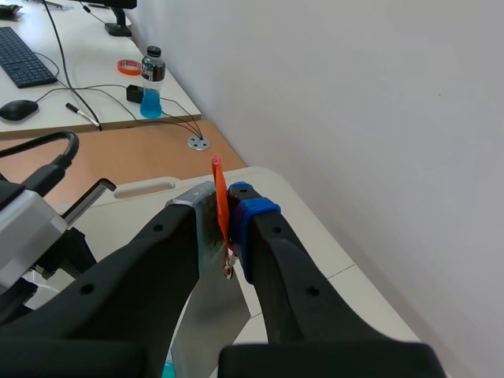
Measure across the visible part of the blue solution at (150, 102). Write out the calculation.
Real span: about 8.9 cm
Edges: (150, 89), (150, 117)
Span in the image = 117 - 89 = 28 px
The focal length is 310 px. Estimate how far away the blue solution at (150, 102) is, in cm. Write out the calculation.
Distance = focal length * real span / span in the image = 310 * 8.9 / 28 = 98.5 cm
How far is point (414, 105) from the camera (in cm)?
53.1
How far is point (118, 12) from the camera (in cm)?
132.6
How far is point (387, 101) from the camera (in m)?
0.57
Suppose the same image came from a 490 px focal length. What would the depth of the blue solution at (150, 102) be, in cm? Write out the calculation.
Distance = focal length * real span / span in the image = 490 * 8.9 / 28 = 155.8 cm
